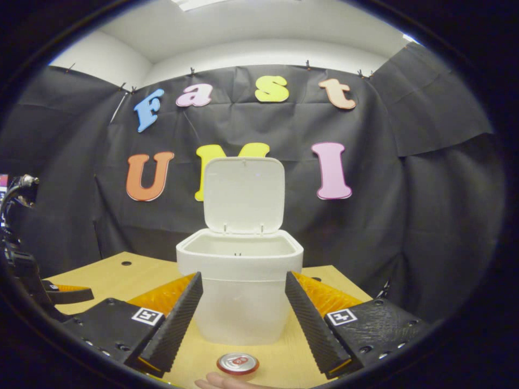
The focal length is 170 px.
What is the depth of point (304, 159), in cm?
73.6
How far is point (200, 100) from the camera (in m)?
0.808
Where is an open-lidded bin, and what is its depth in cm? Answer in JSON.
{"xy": [243, 272], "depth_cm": 22.8}
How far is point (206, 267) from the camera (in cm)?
23.0
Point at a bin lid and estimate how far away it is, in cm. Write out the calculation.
Location: (243, 179)
Edge pixels: (204, 194), (284, 196)
Apparent size = sqrt((284 - 204)**2 + (196 - 194)**2) = 80 px
Physical size ~ 19.1 cm
Depth = focal length * physical size / apparent size = 170 * 19.1 / 80 = 40.6 cm
